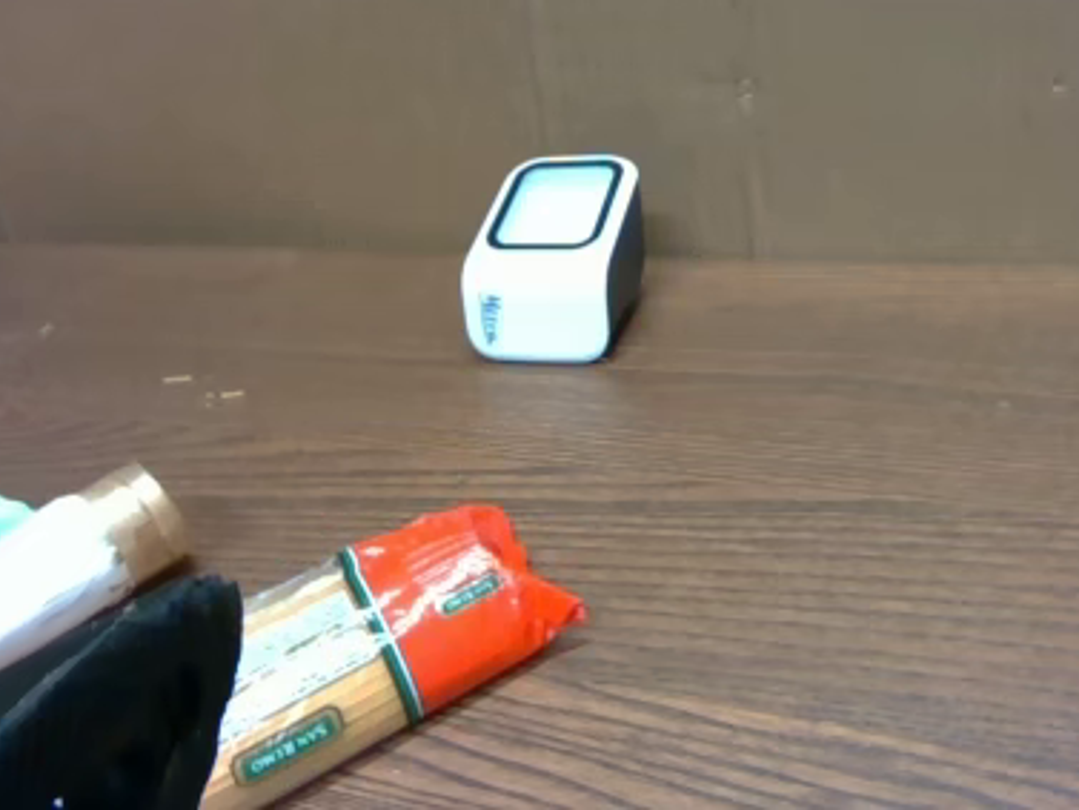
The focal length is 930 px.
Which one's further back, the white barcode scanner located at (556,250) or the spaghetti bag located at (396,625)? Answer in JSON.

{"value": "white barcode scanner"}

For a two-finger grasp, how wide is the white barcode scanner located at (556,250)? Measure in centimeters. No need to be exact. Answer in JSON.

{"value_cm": 11}

